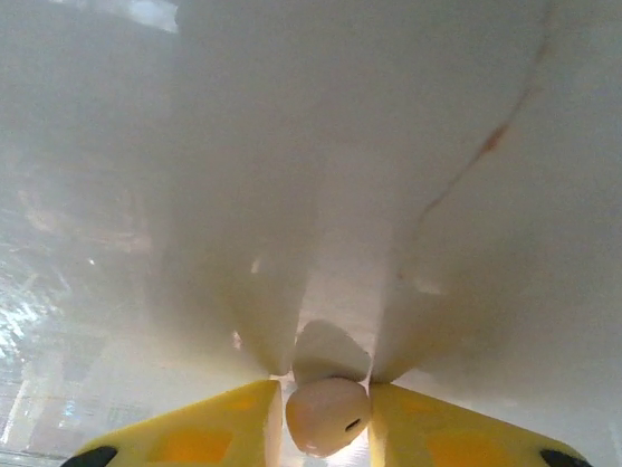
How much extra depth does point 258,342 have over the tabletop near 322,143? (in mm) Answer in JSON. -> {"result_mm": 36}
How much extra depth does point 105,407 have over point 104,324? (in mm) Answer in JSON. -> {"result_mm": 41}
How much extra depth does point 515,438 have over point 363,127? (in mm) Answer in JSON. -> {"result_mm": 24}
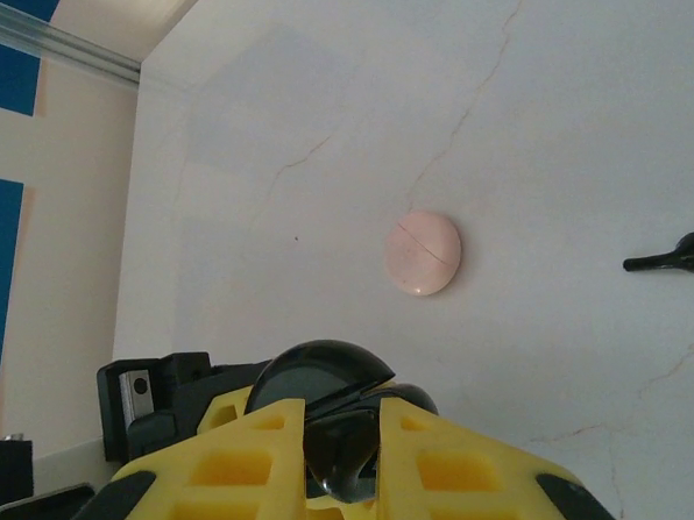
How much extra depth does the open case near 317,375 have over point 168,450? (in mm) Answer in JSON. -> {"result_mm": 44}
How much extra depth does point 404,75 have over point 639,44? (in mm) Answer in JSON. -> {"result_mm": 102}
